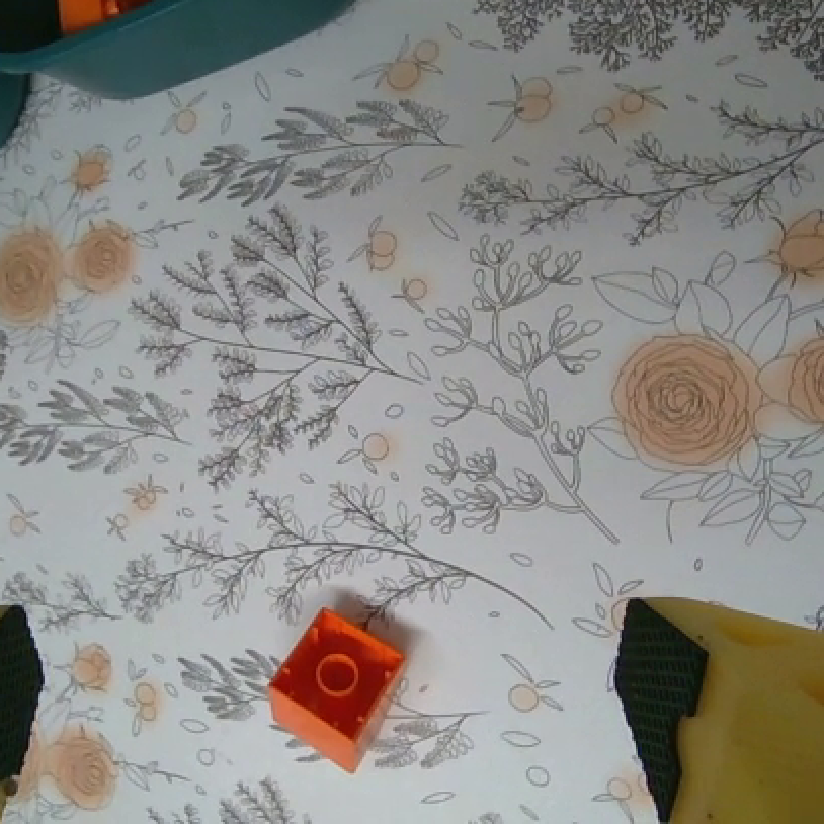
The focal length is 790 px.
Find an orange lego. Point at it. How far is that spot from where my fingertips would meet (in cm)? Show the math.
Where the fingertips would meet: pixel (329, 638), depth ≈ 9.3 cm
Orange lego: pixel (328, 693), depth ≈ 23.9 cm
Forward = object depth - fingertip depth = 23.9 - 9.3 = 14.6 cm
Right of the fingertips ≈ 0.2 cm
Down from the fingertips ≈ 7.2 cm
Straight-line distance = sqrt(forward^2 + right^2 + down^2) = sqrt(14.6^2 + 0.2^2 + 7.2^2) = 16.3 cm
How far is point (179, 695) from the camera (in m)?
0.29
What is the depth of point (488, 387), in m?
0.26
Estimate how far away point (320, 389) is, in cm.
27.8
